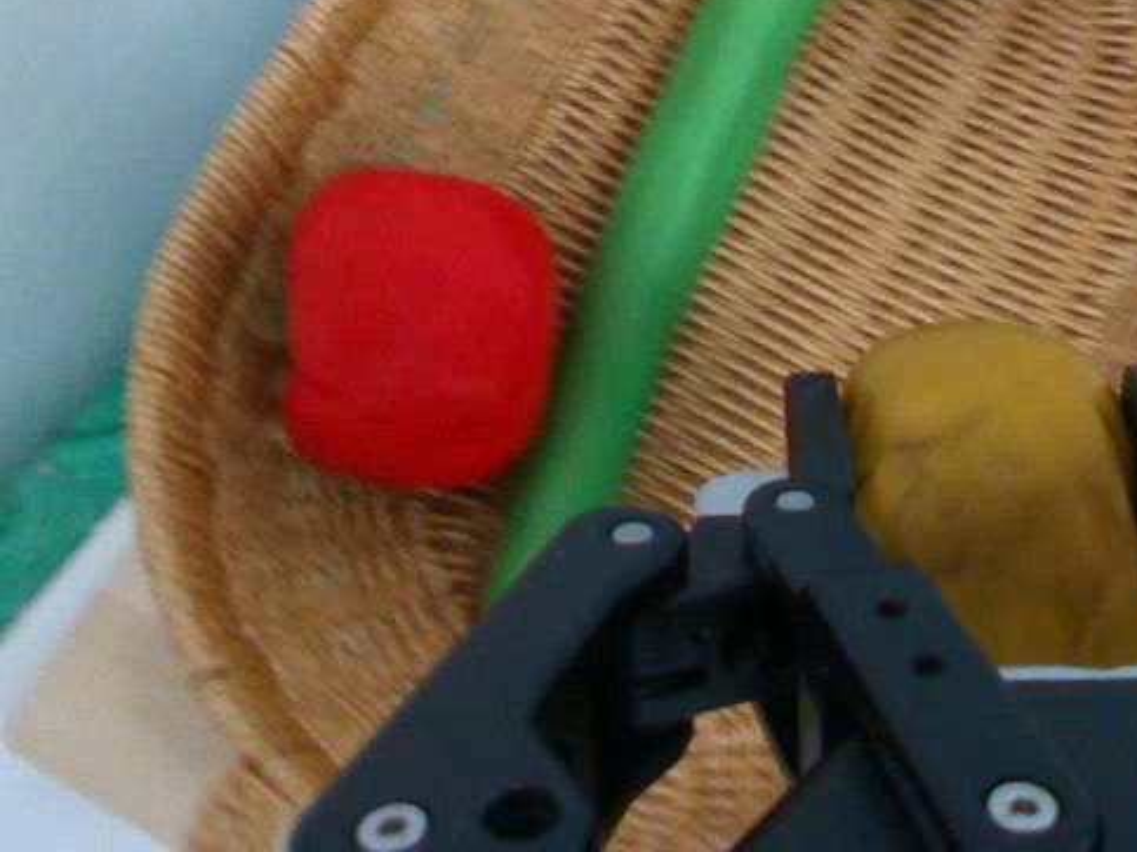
Splitting the image down the middle and listing items per half, on which half's list, right or left, does the potato near 1013,488 appear?
=> right
Treated as a south-up map, would the potato near 1013,488 lie to the south of the red pepper near 422,330?
=> no
Were the red pepper near 422,330 swapped with the potato near 1013,488, would the red pepper near 422,330 move toward the right side of the frame?
=> yes
Turn this picture upside down. Is the red pepper near 422,330 then on the left or right of the light green cucumber near 683,191?
=> right
For a loop over y counting down from height-1 in top-left-origin pixel coordinates, which is reached first, the potato near 1013,488 or the red pepper near 422,330?
=> the potato
Moving straight from the camera at a steady speed, which of the potato near 1013,488 or the red pepper near 422,330 would be reached later?
=> the red pepper
